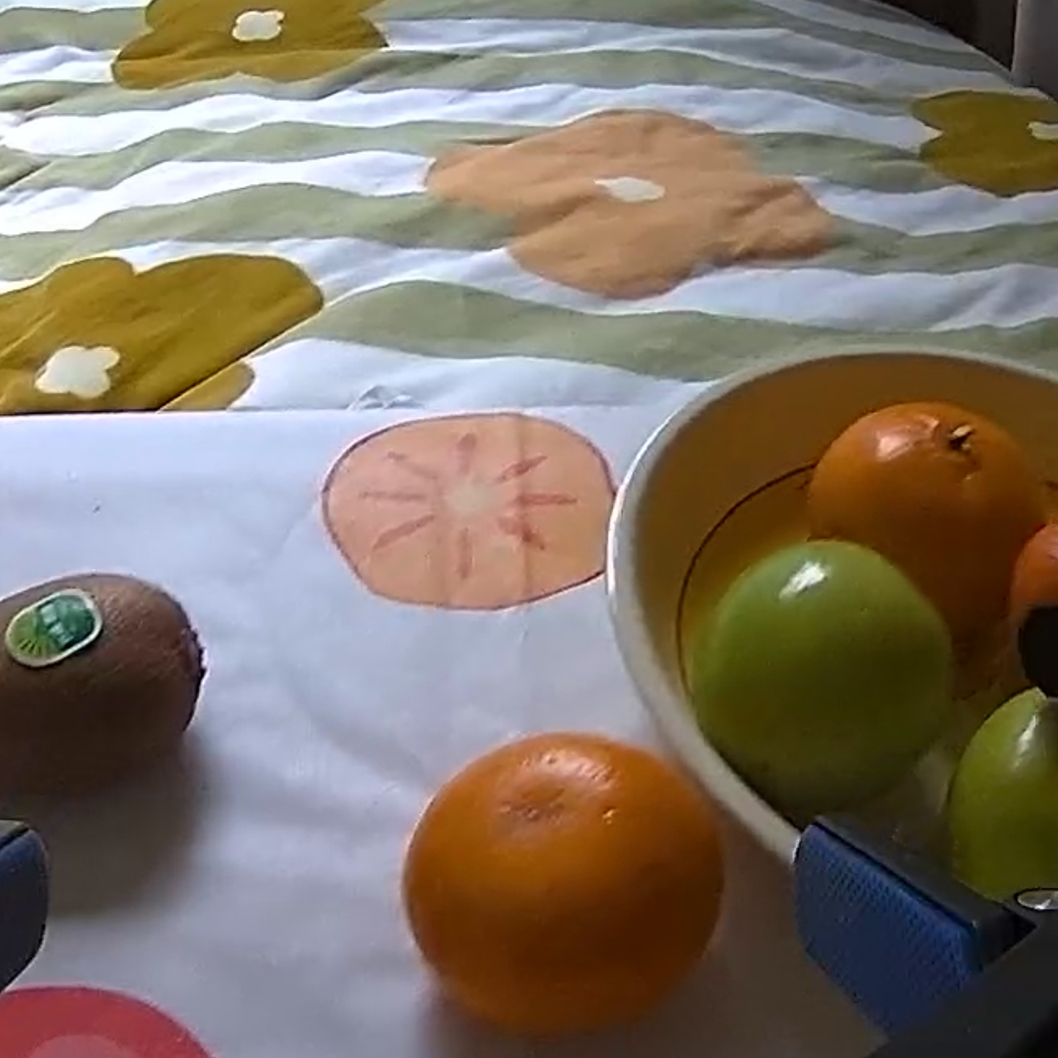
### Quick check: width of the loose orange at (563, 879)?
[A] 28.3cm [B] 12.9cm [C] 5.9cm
C

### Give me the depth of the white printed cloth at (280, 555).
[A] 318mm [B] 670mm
A

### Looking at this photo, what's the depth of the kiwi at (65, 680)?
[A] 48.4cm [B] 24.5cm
B

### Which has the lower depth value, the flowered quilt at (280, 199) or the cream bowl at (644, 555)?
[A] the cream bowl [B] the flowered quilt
A

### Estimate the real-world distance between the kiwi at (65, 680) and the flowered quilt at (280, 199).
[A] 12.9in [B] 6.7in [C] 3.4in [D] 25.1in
D

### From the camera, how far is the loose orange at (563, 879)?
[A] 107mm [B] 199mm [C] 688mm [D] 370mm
B

